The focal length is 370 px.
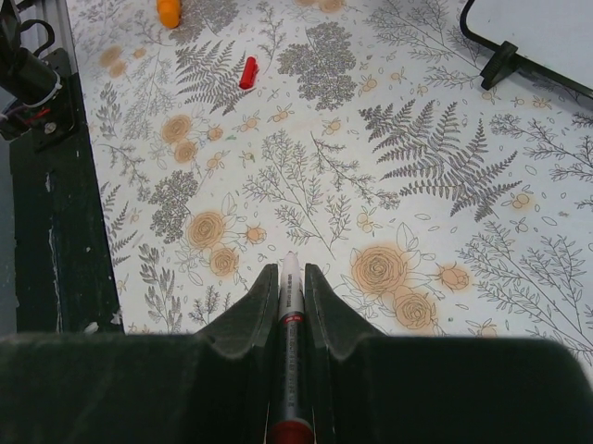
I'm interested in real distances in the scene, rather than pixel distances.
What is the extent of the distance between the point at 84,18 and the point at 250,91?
0.40 m

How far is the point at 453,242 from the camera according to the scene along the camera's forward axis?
0.933ft

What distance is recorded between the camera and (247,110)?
15.96 inches

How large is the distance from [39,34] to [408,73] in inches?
24.74

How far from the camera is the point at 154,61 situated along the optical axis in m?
0.49

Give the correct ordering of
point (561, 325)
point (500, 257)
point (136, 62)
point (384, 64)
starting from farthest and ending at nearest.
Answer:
point (136, 62)
point (384, 64)
point (500, 257)
point (561, 325)

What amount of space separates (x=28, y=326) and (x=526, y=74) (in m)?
0.55

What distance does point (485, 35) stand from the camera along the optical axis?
0.32m

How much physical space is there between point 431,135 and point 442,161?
0.03m

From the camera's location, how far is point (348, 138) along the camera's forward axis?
352 millimetres

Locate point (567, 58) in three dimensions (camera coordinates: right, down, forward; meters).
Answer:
(0.212, -0.131, 0.282)

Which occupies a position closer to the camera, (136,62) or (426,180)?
(426,180)

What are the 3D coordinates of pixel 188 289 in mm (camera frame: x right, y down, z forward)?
(-101, 59, 338)

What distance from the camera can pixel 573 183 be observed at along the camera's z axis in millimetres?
275

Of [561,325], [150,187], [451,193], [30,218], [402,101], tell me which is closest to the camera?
[561,325]

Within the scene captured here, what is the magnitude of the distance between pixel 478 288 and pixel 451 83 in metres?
0.20

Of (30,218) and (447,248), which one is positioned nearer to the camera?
(447,248)

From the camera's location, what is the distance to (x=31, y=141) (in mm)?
505

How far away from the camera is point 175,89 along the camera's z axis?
45.7 cm

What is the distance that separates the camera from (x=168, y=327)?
0.33 meters

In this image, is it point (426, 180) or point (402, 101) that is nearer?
point (426, 180)

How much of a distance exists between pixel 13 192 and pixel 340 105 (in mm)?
437

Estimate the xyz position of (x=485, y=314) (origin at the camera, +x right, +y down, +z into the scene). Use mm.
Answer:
(135, 63, 259)
